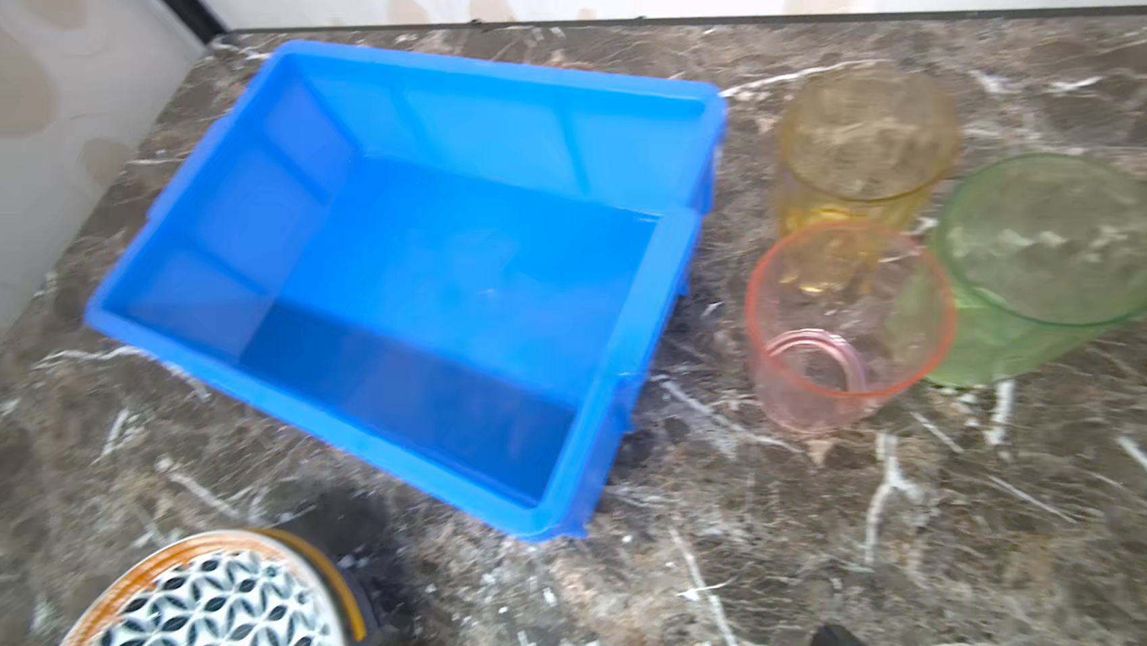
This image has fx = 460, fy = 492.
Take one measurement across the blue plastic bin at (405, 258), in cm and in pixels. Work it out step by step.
True span: about 24.2 cm
Opposite edges: (325, 439), (511, 64)
Span in the image = sqrt((511 - 325)^2 + (439 - 64)^2) = 419 px
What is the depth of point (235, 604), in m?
0.284
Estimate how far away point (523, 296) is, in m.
0.342
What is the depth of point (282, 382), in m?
0.366
